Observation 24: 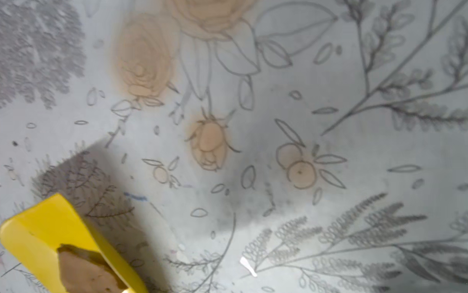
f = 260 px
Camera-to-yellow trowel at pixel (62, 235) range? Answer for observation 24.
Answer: 13.7 cm
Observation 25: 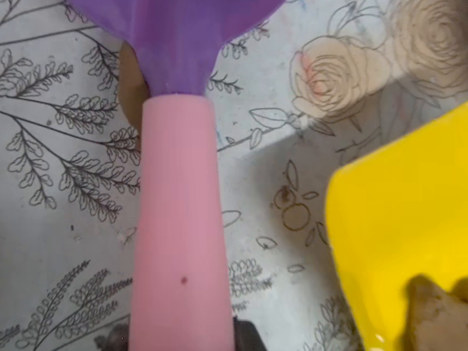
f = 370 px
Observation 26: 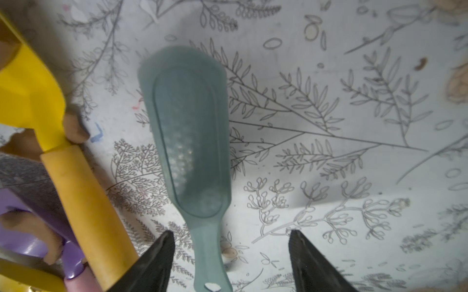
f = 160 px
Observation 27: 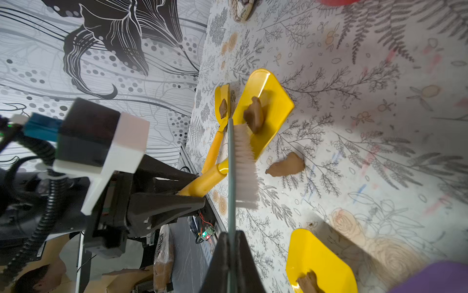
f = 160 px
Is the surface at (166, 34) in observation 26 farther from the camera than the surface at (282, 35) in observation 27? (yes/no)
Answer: no
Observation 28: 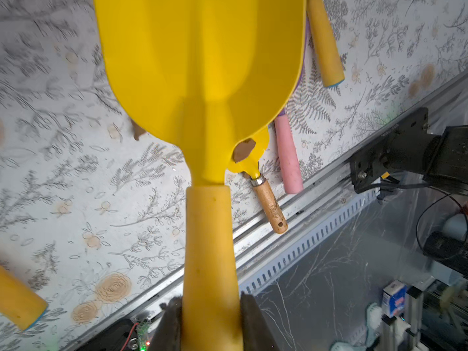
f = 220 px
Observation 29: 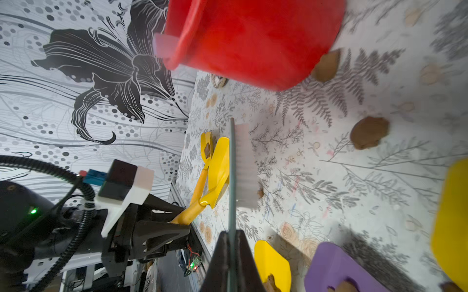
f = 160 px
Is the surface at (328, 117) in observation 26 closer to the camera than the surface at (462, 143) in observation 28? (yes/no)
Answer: yes
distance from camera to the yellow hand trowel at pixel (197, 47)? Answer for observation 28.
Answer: 8.6 cm
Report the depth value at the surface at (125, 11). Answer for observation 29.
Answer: 56.8 cm
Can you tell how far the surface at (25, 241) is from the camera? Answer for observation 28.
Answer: 20.0 cm
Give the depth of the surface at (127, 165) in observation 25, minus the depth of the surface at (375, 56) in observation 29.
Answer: -6.7 cm
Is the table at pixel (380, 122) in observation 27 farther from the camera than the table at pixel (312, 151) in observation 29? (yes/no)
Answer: no
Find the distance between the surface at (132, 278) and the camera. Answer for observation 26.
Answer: 6.2 cm
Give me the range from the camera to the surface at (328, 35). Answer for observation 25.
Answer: 12.2 cm
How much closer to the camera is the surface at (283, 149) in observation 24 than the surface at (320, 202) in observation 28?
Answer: 31.7 cm
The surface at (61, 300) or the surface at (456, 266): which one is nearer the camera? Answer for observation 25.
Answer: the surface at (61, 300)
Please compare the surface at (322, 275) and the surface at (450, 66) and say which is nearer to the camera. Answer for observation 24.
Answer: the surface at (450, 66)
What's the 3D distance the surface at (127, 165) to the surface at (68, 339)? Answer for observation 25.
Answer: 5.0 cm
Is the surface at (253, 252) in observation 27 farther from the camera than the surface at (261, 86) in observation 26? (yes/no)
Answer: yes
